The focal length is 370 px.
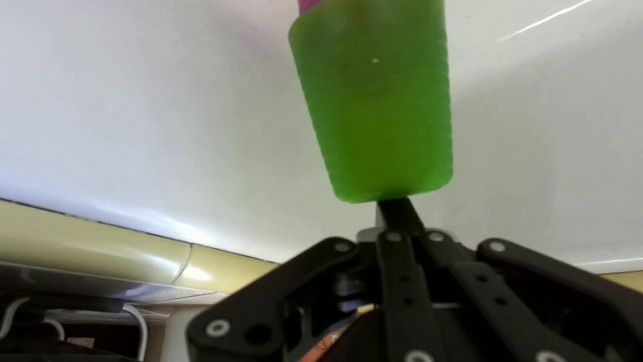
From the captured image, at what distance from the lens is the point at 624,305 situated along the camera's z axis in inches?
3.68

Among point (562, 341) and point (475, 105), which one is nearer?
point (562, 341)

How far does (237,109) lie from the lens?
0.707ft

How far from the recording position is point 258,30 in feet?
0.754

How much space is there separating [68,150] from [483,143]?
0.257 metres

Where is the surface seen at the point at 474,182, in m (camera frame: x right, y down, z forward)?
(0.112, 0.000, 0.276)

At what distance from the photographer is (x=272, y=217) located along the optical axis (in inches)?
8.98

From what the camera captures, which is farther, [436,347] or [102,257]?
[102,257]

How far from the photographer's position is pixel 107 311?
25.6 cm

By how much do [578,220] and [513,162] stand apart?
5.6 cm

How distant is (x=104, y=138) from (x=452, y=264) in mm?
152

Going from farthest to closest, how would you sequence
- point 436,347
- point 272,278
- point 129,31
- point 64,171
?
point 129,31, point 64,171, point 272,278, point 436,347

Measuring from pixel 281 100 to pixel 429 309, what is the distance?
185 millimetres

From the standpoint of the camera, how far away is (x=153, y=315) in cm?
28.6

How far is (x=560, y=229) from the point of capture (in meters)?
0.231

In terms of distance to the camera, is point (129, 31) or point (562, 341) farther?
point (129, 31)

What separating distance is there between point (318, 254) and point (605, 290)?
0.079 meters

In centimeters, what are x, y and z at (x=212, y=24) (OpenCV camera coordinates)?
(-6.4, -9.0, 20.9)

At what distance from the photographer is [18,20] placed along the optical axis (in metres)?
0.145

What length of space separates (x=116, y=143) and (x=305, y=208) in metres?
0.118

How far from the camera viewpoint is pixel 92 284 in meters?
0.204

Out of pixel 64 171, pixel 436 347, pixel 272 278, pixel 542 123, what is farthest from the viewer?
pixel 542 123

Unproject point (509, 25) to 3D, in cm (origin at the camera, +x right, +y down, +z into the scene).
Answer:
(11.6, -9.9, 23.2)
